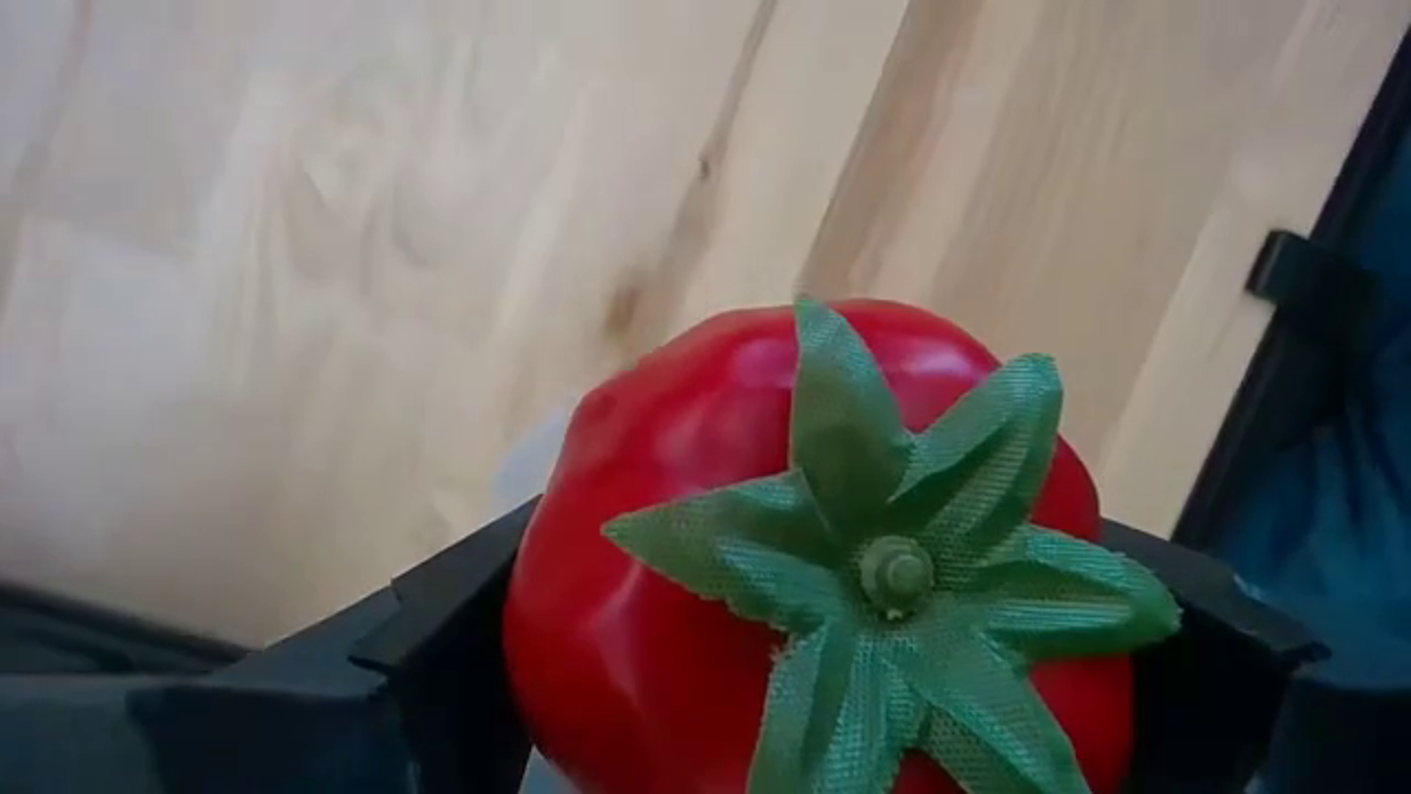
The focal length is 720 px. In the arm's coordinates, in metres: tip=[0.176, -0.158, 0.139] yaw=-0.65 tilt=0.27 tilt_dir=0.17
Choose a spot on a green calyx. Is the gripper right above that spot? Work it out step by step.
Green calyx: pixel (894, 572)
Going straight down, the gripper lands at: (777, 528)
Error right in the picture ≈ -0.002 m
Error up in the picture ≈ 0.011 m, after correcting for the viewing angle (in raw pixels, the point is below the landing spot)
Picture right, in the arm's axes = (cos(yaw), sin(yaw)) = (cos(-0.65), sin(-0.65)) = (0.796, -0.605)
Picture up, in the arm's axes = (-sin(yaw), cos(yaw)) = (0.605, 0.796)
Move = error right * picture right + error up * picture up = -0.002 * (0.796, -0.605) + 0.011 * (0.605, 0.796) = (0.005, 0.010) m
Goal = tip + move = (0.176, -0.158) + (0.005, 0.010) = (0.181, -0.148) m
Length of the move = sqrt(0.005^2 + 0.010^2) = 0.011 m
Lined up (within 0.02 m)? 0.011 < 0.02, so yes
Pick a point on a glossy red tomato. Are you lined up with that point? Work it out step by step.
Glossy red tomato: pixel (816, 554)
Going straight down, the gripper lands at: (777, 528)
Error right in the picture ≈ -0.009 m, after correcting for the viewing angle (in raw pixels, the point is right of the landing spot)
Error up in the picture ≈ 0.012 m, after correcting for the viewing angle (in raw pixels, the point is below the landing spot)
Picture right, in the arm's axes = (cos(yaw), sin(yaw)) = (cos(-0.65), sin(-0.65)) = (0.796, -0.605)
Picture up, in the arm's axes = (-sin(yaw), cos(yaw)) = (0.605, 0.796)
Move = error right * picture right + error up * picture up = -0.009 * (0.796, -0.605) + 0.012 * (0.605, 0.796) = (0.000, 0.015) m
Goal = tip + move = (0.176, -0.158) + (0.000, 0.015) = (0.176, -0.143) m
Length of the move = sqrt(0.000^2 + 0.015^2) = 0.015 m
Lined up (within 0.02 m)? 0.015 < 0.02, so yes
